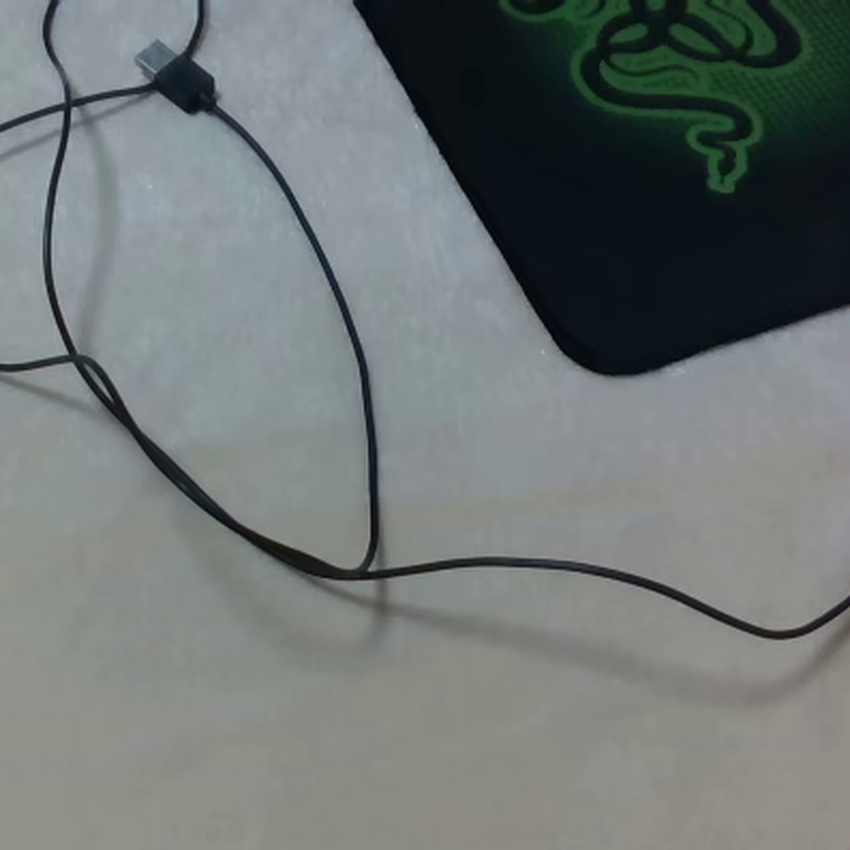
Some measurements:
Operator: Quick sanity check: is the USB plug closer than 7 in to the end effector tips?
Robot: no
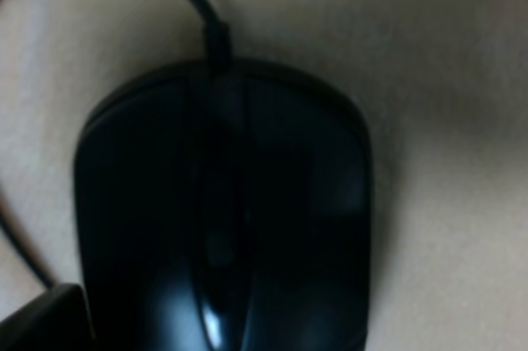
Operator: Quick sanity check: is the mouse seen at (224, 225) closer than 2 in to the end effector tips?
Robot: yes
